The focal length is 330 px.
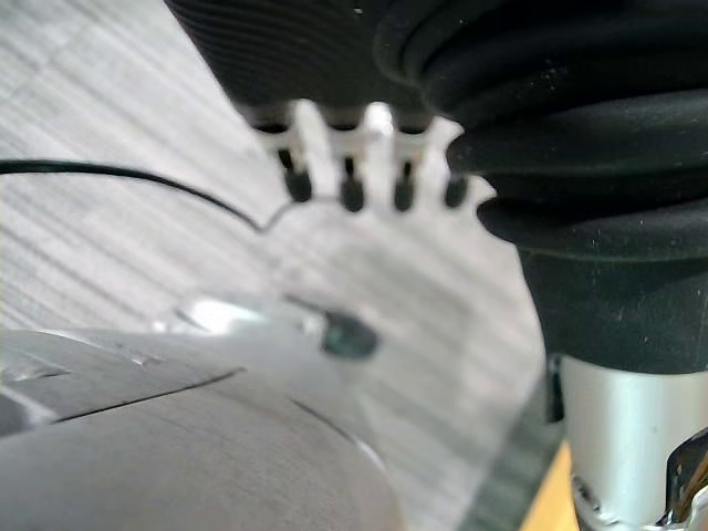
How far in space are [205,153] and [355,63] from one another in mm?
548

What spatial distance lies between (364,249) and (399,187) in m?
0.409

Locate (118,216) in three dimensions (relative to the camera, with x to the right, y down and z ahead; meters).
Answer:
(-0.374, -0.089, 0.503)

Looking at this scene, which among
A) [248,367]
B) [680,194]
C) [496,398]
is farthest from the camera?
[496,398]

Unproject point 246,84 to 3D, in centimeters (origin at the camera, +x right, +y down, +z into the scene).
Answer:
(-3.2, -5.1, 9.0)

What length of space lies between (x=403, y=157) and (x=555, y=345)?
0.366 feet

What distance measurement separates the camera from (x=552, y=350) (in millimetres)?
75

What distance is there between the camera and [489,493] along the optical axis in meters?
0.591

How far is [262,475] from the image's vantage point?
86 millimetres

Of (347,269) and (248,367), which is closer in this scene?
(248,367)

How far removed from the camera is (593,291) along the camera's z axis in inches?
2.40

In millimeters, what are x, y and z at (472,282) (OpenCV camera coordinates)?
(199, 13, 627)

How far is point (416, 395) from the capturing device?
58.1 cm

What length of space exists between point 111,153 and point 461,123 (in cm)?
62.6

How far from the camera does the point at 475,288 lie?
0.626 metres

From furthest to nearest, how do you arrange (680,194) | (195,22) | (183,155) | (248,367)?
(183,155) > (248,367) > (195,22) > (680,194)

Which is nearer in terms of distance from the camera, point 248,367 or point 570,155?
point 570,155

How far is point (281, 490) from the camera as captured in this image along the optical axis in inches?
3.40

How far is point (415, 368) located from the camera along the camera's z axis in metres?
0.586

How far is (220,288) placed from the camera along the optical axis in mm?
527

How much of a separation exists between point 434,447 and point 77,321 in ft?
1.936

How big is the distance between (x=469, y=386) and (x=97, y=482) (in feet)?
2.014
